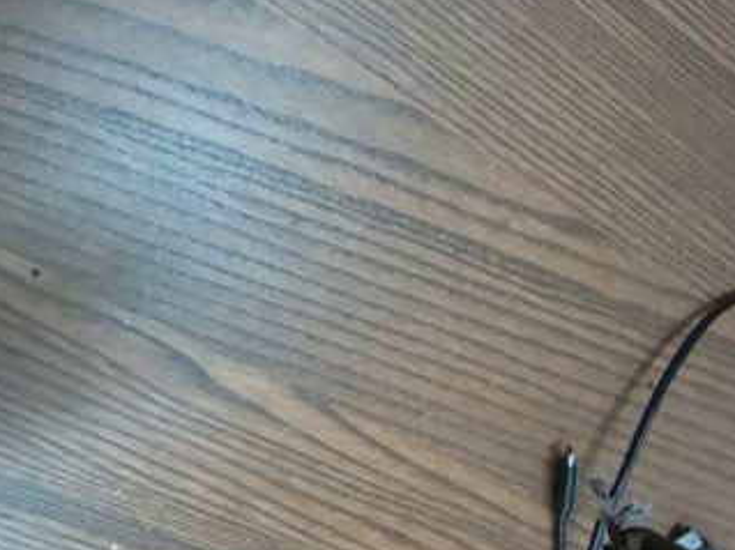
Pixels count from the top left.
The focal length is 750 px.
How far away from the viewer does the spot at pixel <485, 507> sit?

about 34.9 cm

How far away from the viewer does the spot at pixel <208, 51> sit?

about 26.1 cm

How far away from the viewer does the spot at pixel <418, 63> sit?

about 30.0 cm

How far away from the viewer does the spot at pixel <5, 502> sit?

about 25.0 cm

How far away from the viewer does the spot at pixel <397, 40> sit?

about 29.4 cm

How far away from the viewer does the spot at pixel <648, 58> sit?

about 35.2 cm

